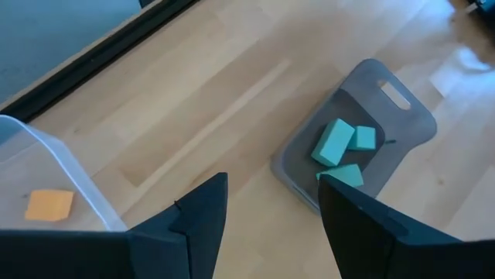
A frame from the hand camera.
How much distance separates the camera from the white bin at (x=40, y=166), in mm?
306

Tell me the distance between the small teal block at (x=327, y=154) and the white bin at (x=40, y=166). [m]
0.369

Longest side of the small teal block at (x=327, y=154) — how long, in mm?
68

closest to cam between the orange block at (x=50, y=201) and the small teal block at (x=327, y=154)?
orange block

